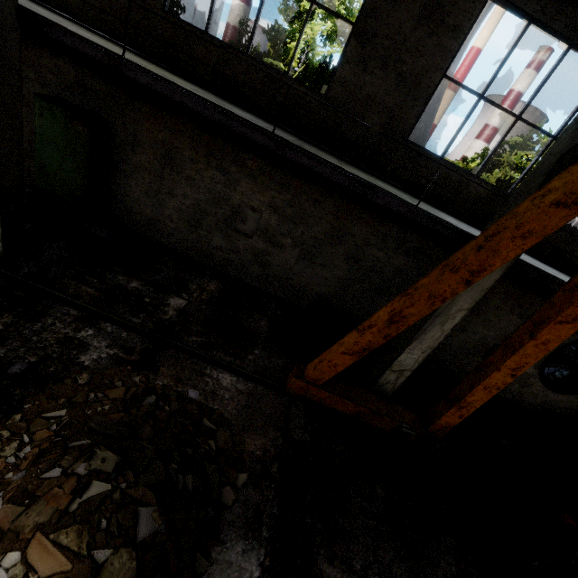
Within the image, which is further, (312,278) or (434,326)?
(312,278)

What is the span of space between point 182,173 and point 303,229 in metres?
3.38

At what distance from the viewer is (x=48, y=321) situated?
4855 mm

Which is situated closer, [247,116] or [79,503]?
[79,503]

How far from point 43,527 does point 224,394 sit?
280 centimetres

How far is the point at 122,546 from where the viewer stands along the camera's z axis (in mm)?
2660

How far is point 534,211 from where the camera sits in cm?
289

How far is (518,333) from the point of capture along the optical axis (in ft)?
13.3

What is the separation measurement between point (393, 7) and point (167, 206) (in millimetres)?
6493

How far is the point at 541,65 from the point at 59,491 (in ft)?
315

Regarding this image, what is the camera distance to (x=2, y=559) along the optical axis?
92.5 inches

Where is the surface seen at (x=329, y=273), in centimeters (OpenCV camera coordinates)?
(113, -44, 811)

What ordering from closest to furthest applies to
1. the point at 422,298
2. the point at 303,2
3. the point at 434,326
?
the point at 422,298
the point at 434,326
the point at 303,2

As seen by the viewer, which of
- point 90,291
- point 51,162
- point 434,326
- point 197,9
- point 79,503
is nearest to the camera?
point 79,503

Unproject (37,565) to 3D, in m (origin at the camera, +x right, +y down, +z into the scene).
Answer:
(-2.05, 2.26, 2.36)

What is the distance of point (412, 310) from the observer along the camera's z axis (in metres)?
3.90

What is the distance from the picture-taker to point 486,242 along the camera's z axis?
3.23m

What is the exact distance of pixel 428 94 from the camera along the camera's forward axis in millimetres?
5992

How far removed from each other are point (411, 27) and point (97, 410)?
847cm

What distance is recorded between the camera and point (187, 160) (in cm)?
715

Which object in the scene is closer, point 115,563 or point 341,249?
point 115,563

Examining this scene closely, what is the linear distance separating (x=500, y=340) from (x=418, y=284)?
6.56 meters

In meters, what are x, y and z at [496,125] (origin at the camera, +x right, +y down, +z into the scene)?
(48.45, -38.11, 67.56)
